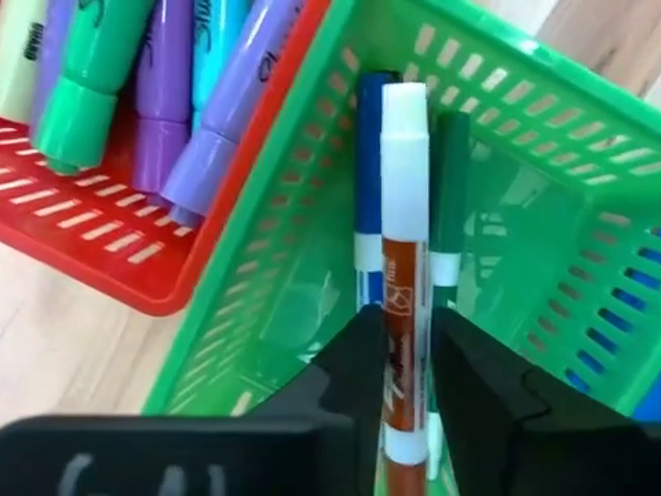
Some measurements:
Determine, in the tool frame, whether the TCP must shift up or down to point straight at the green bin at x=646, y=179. Up.
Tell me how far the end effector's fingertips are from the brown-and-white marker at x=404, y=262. Roughly 2.3cm.
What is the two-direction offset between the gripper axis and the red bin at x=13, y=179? Left by 11.3cm / up by 3.2cm.
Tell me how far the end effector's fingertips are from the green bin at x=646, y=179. Roughly 7.9cm.
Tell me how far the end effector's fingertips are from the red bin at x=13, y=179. Roughly 12.0cm.
